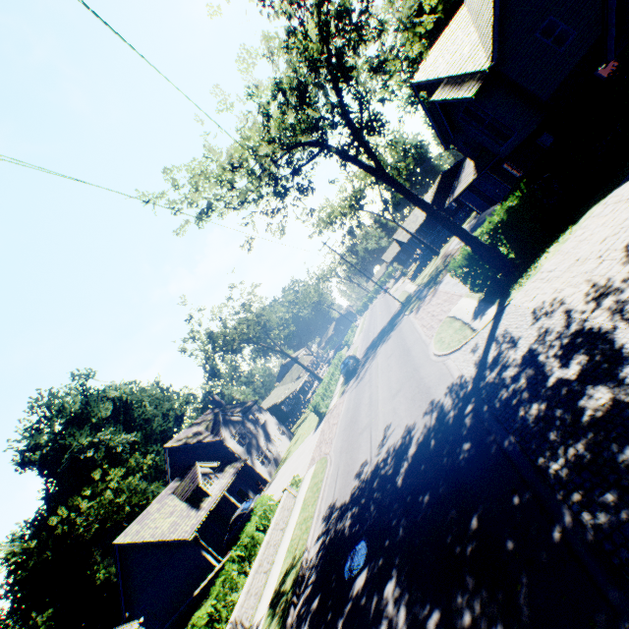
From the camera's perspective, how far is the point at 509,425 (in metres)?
7.48

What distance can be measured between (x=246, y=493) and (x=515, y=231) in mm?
32326

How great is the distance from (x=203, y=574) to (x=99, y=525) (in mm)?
28270

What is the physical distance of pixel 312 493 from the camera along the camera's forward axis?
17031 millimetres

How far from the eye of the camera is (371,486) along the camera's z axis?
1173 cm

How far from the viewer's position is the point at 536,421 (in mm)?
6828

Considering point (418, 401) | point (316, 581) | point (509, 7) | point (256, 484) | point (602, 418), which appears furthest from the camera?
point (256, 484)

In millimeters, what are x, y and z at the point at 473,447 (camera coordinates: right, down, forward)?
(4093, 3434, 8109)

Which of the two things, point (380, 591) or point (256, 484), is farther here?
point (256, 484)

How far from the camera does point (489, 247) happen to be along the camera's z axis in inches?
560

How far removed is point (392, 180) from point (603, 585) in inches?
579

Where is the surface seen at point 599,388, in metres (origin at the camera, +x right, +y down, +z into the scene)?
(5.44, 1.42, 6.01)

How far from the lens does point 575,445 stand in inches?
222

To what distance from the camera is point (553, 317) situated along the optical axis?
9.02 m

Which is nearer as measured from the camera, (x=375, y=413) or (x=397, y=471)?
(x=397, y=471)

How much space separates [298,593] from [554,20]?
2790 centimetres

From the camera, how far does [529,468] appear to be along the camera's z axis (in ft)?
20.2

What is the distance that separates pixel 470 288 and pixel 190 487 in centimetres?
2828

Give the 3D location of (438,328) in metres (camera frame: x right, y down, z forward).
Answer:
(7.06, 0.81, 17.86)

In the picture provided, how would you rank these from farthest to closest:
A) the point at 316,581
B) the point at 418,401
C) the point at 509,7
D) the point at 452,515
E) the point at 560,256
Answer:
the point at 509,7 → the point at 418,401 → the point at 560,256 → the point at 316,581 → the point at 452,515

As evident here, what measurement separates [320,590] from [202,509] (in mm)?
20725

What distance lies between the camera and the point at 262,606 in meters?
12.4

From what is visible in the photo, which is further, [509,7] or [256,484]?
[256,484]
